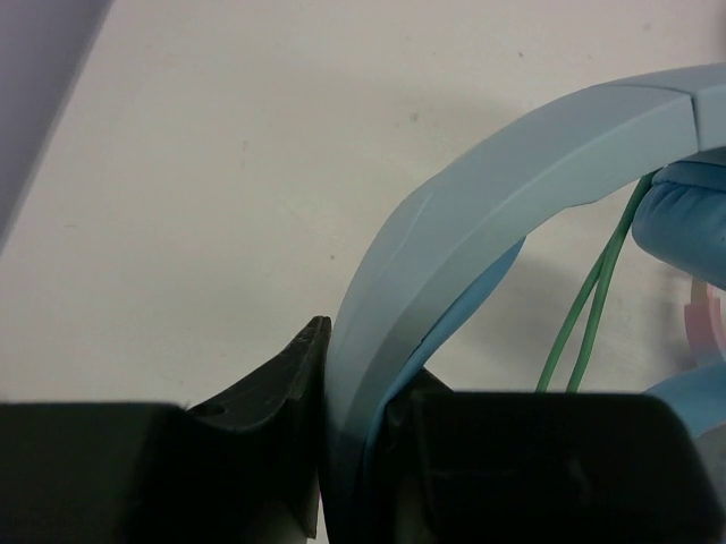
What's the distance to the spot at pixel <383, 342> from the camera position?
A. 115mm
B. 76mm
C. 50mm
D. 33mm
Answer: B.
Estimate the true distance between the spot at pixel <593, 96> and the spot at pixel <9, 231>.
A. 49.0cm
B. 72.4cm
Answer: A.
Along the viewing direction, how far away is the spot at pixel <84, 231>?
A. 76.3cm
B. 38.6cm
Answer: B.
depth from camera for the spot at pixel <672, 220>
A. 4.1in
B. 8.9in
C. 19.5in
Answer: A.
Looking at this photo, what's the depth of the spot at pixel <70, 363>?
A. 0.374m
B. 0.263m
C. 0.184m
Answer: A.
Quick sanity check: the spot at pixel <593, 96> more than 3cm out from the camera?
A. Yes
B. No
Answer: A.
